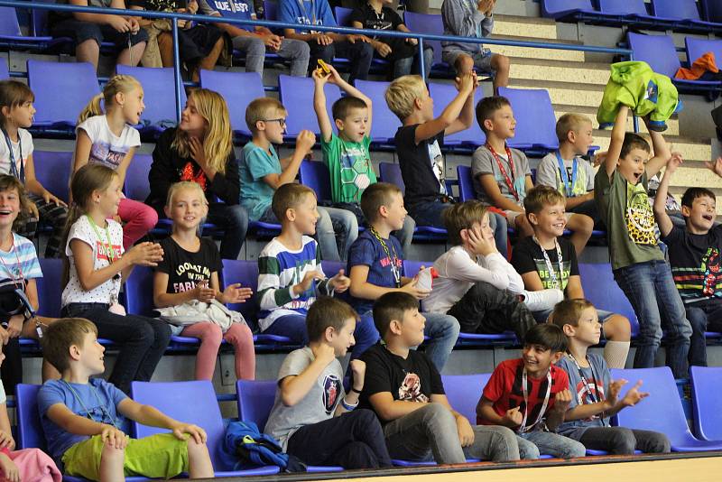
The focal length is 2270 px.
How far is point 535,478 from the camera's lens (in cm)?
534

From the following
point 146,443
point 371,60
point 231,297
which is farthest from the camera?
point 371,60

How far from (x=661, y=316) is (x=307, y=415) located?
146 inches

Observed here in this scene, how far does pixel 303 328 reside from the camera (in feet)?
32.2

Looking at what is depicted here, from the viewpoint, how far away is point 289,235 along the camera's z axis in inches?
412

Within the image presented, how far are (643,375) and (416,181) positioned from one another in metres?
2.25

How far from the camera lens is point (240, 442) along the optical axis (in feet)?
27.4

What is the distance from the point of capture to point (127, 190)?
11656 mm

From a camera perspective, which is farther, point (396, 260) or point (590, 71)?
point (590, 71)

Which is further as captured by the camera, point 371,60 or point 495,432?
point 371,60

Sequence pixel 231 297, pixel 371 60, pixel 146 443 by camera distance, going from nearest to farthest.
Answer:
pixel 146 443 → pixel 231 297 → pixel 371 60

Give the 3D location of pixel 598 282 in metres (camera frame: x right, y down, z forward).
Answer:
(1.29, 0.23, 12.37)

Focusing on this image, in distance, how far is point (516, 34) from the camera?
57.1ft

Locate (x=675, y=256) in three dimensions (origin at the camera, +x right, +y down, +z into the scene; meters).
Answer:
(1.76, 0.09, 12.70)

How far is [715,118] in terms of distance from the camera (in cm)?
1664

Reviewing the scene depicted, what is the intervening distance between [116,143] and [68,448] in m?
3.55

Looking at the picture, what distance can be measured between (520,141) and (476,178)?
1.61m

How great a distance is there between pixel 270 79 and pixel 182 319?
18.3ft

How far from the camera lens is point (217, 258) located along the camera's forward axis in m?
10.3

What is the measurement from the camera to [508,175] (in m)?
13.0

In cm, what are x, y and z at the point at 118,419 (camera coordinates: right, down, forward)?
(-89, 65, 834)

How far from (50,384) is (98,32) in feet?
17.8

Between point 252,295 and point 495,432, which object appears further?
point 252,295
